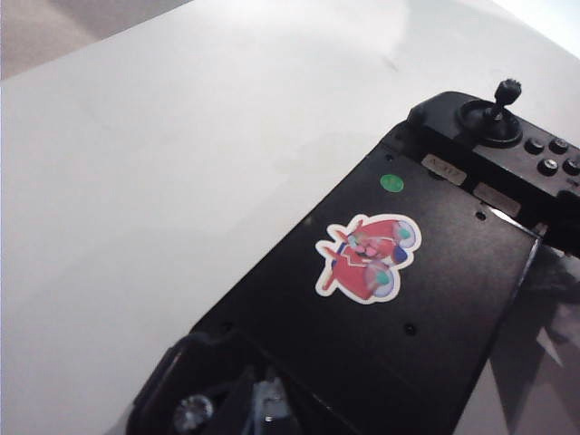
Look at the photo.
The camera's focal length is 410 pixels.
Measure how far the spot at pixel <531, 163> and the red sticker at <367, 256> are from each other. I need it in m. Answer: Measured point to point, the spot at pixel <531, 163> and the red sticker at <367, 256> are 0.092 meters apart.
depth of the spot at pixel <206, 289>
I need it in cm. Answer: The z-distance from the camera to the spot at pixel <206, 289> is 16.4 centimeters.
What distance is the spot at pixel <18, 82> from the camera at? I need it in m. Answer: The camera is separated from the spot at pixel <18, 82> by 0.193 meters.
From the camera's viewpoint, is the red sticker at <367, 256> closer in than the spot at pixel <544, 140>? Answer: yep
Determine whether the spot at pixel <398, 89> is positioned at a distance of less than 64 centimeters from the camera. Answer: yep
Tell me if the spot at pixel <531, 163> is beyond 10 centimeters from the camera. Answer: yep
